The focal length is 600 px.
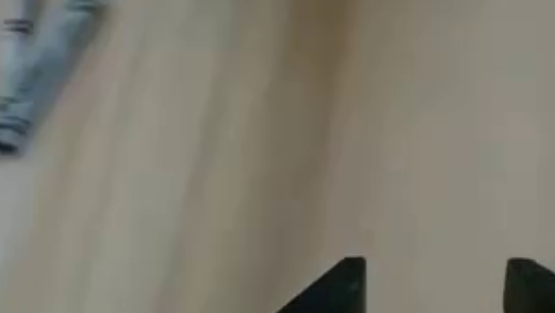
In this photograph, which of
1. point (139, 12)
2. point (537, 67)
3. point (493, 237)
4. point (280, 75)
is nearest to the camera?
point (493, 237)

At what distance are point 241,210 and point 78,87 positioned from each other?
3.69 inches

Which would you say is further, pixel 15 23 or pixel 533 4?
pixel 15 23

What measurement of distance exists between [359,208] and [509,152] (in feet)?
0.194

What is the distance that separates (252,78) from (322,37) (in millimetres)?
34

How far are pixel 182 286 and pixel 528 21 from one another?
0.553 feet

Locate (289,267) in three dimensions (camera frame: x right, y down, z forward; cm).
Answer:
(0.5, 3.9, 21.4)

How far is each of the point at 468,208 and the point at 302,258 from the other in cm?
6.2

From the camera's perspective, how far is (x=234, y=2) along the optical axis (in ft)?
0.890

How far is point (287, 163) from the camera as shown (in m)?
0.231

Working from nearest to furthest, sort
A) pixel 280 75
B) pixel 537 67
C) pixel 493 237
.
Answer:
pixel 493 237, pixel 537 67, pixel 280 75

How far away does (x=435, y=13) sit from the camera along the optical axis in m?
0.244

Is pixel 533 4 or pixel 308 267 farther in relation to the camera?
pixel 533 4

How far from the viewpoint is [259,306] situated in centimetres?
21.0

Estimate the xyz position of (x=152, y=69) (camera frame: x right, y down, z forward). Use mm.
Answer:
(-50, -36, 266)

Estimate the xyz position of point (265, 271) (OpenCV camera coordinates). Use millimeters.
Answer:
(-4, 41, 215)

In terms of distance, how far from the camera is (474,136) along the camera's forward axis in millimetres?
217

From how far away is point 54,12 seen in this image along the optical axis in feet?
0.959

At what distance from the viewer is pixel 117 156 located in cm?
25.1

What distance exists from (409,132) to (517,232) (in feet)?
0.181

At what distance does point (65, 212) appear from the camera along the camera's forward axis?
0.806 feet

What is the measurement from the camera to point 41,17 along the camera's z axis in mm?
293

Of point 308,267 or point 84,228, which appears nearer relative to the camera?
point 308,267
